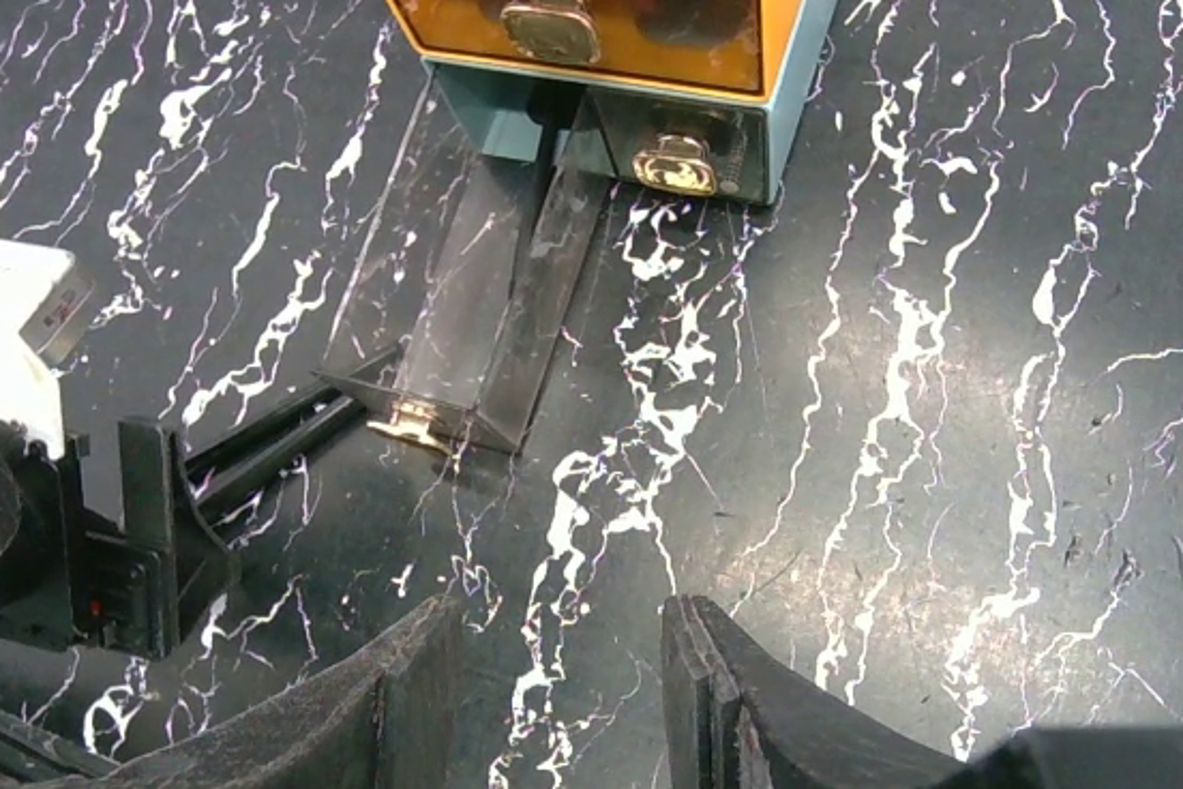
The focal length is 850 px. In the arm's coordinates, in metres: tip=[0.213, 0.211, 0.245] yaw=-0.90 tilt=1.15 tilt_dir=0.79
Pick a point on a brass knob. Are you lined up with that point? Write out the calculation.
Brass knob: pixel (551, 26)
Going straight down, the gripper lands at: (711, 683)
Offset right in the image ≈ -0.036 m
Offset up in the image ≈ 0.238 m
Image right, in the arm's axes = (cos(yaw), sin(yaw)) = (cos(-0.90), sin(-0.90)) = (0.622, -0.783)
Image up, in the arm's axes = (-sin(yaw), cos(yaw)) = (0.783, 0.622)
Move = offset right × image right + offset up × image up = -0.036 × (0.622, -0.783) + 0.238 × (0.783, 0.622) = (0.164, 0.176) m
Target = tip + move = (0.213, 0.211) + (0.164, 0.176) = (0.377, 0.387) m
Distance to move = √(0.164² + 0.176²) = 0.241 m
Lined up (within 0.02 m)? 0.241 ≥ 0.02, so no
